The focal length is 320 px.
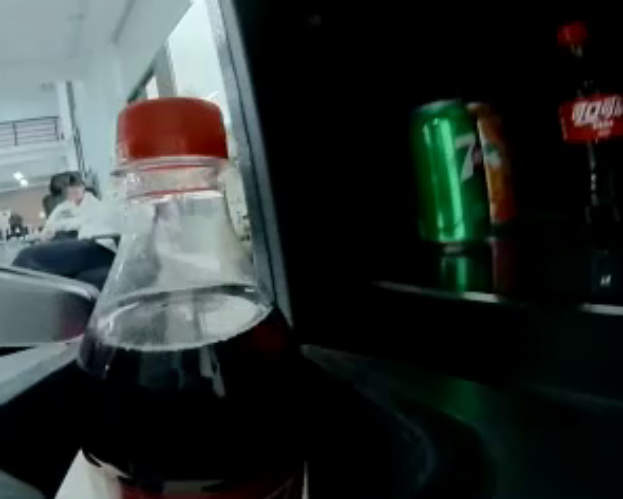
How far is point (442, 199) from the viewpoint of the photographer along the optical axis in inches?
10.74

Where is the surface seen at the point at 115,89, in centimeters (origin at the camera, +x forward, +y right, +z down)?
(252.5, -190.4, -161.0)

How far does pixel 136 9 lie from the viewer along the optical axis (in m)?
1.898

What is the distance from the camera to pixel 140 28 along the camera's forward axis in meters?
1.927

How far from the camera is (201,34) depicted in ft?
5.371

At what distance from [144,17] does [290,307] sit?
106.55 inches

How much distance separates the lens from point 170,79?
2023 mm

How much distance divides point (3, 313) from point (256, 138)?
0.176 metres

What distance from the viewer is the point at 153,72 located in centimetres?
210.0

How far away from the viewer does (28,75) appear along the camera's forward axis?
7.854 ft

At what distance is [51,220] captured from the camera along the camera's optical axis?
1976mm

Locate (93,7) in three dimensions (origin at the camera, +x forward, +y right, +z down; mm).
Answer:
(2011, -1930, -2337)

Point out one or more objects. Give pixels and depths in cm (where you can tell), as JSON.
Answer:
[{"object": "green can", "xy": [448, 178], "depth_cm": 26.5}, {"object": "soda bottle", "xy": [189, 432]}]

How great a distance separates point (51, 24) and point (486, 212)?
12.881 ft
